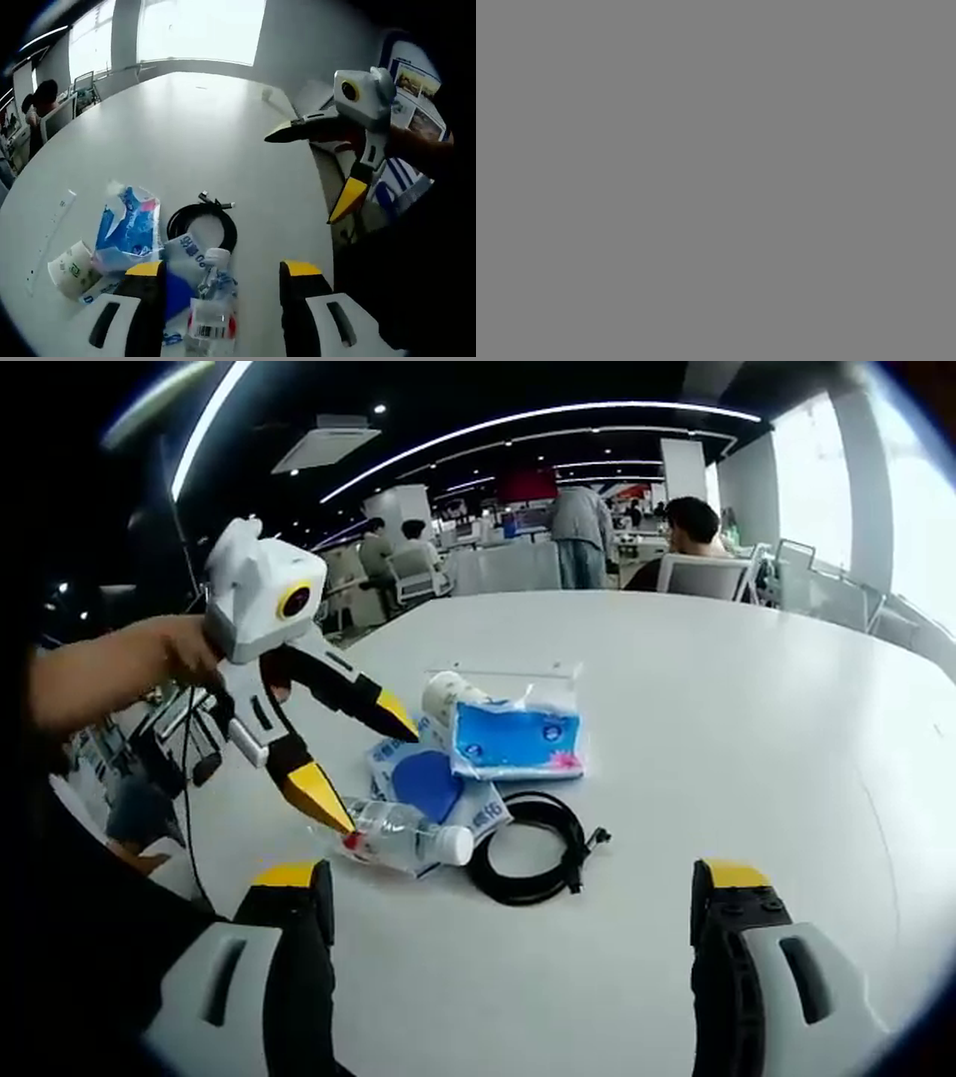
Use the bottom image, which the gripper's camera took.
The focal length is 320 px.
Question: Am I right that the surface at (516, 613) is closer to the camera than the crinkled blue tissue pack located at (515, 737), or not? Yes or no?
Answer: No

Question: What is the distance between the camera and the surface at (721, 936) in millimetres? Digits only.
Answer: 63

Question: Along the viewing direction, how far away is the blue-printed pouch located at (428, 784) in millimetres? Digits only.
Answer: 353

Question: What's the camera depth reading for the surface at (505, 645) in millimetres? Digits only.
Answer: 700

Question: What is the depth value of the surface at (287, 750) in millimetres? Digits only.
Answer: 151

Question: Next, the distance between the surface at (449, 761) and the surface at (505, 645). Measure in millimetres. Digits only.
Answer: 399

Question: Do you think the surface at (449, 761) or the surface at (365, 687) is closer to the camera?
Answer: surface at (365, 687)

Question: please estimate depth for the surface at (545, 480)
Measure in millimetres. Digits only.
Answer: 2787

